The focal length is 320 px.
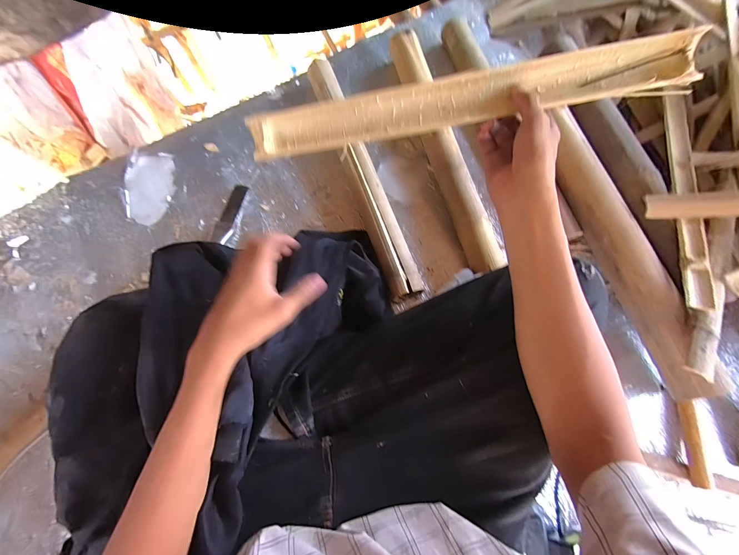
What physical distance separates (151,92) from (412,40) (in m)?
0.899

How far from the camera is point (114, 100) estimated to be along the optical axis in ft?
3.155

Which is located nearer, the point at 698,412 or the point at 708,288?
the point at 708,288

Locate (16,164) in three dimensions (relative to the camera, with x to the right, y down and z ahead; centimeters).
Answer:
(-137.8, -43.9, 123.2)

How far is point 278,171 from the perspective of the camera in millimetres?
649

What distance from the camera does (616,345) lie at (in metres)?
0.520

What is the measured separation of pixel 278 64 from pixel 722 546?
176.8 centimetres

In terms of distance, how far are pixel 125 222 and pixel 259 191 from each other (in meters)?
0.273

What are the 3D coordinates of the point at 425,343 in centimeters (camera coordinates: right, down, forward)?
(7.3, 8.7, 41.1)

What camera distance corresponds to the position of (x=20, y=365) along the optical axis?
1.812 ft

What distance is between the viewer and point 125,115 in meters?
1.013

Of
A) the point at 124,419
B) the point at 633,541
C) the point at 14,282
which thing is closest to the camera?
the point at 633,541

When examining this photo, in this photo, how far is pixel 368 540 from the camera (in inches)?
11.75

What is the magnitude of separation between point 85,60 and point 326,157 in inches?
31.55

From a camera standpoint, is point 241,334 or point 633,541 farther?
point 241,334

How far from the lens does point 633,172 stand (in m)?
0.505

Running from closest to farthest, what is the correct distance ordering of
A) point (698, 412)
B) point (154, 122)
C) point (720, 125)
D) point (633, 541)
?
point (633, 541) < point (698, 412) < point (720, 125) < point (154, 122)

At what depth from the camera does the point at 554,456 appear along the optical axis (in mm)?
351

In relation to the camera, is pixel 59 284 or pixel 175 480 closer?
pixel 175 480

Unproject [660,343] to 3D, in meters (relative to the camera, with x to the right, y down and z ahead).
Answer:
(0.416, 0.094, 0.451)

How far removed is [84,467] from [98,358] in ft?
0.428

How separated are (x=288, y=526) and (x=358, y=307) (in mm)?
278

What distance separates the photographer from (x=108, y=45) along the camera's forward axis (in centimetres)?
88.1
